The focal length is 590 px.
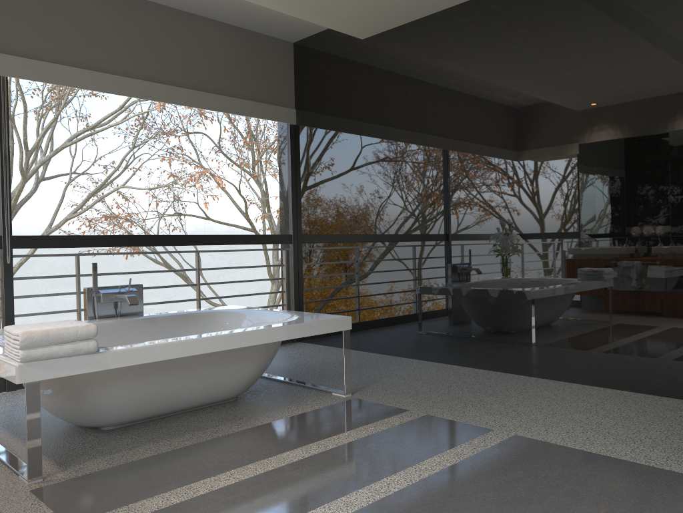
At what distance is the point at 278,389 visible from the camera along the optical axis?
156 inches

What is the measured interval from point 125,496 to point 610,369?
2.97 metres

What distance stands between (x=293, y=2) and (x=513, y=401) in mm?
3212

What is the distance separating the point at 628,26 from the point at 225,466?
3.43m

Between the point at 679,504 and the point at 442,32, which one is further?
the point at 442,32

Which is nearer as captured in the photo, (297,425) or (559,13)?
(297,425)

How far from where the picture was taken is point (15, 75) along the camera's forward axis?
413 cm

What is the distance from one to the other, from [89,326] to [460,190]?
293 cm

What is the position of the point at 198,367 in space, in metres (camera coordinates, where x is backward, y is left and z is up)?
(-3.27, 0.79, -0.65)

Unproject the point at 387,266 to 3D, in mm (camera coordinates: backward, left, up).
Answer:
(-5108, -395, -140)

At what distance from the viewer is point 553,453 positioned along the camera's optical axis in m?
2.65

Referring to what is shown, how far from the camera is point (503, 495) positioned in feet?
7.32

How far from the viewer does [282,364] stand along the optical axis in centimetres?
484

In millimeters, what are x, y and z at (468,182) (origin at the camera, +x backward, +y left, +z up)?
(-4505, -968, 516)

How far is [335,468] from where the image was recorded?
2.54 meters

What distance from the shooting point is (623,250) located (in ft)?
12.2

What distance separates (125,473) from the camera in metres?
2.54

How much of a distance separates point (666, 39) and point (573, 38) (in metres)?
0.58

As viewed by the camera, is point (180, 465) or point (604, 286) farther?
point (604, 286)

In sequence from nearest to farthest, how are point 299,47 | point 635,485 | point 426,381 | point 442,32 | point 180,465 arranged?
point 635,485, point 180,465, point 426,381, point 442,32, point 299,47

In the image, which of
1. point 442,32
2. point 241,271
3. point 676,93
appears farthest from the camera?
point 241,271

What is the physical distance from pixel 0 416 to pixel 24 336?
1.42 meters

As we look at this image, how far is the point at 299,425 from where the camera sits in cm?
316
